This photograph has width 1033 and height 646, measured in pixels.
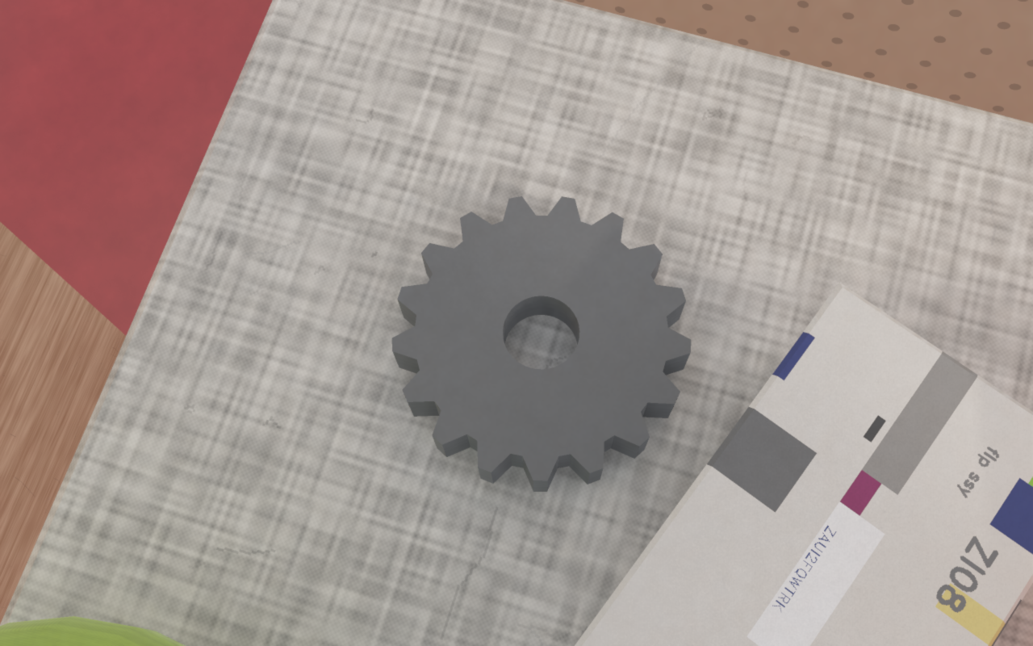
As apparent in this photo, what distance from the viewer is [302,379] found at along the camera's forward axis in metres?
0.209

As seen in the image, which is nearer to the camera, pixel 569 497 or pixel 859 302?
pixel 859 302

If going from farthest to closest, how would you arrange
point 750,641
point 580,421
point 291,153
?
point 291,153
point 580,421
point 750,641

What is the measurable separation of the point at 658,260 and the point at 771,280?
0.077 ft

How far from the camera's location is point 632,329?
0.656 ft

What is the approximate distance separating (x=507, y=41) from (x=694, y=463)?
0.293ft

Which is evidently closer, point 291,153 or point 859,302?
point 859,302

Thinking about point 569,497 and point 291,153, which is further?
point 291,153

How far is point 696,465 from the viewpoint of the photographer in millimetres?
203

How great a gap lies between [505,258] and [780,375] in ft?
0.187

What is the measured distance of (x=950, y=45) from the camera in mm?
461

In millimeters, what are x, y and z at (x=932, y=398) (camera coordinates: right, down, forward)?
(59, 11, 166)

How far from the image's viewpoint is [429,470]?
0.667ft

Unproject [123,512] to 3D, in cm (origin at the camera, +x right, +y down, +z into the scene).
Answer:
(-6.7, 3.2, 20.2)

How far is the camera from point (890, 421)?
165mm

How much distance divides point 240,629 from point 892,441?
4.27 inches

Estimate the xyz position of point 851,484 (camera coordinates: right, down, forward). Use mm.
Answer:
(46, 22, 163)

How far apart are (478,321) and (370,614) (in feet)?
0.170

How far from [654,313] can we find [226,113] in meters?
0.092

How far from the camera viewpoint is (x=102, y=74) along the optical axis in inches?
45.88

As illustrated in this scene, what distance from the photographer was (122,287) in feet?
3.592

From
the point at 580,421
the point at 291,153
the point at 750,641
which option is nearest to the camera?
the point at 750,641

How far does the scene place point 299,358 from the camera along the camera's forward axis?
0.210m
